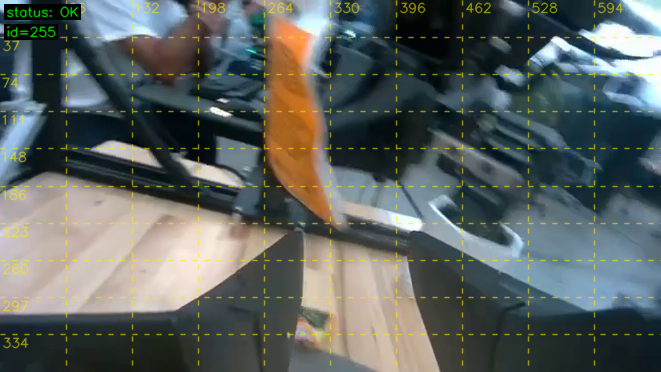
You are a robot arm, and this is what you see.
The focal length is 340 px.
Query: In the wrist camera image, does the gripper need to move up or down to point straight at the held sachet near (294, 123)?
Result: up
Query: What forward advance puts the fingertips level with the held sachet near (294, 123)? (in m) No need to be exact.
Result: 0.04 metres
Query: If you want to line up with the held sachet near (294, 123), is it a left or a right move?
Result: left
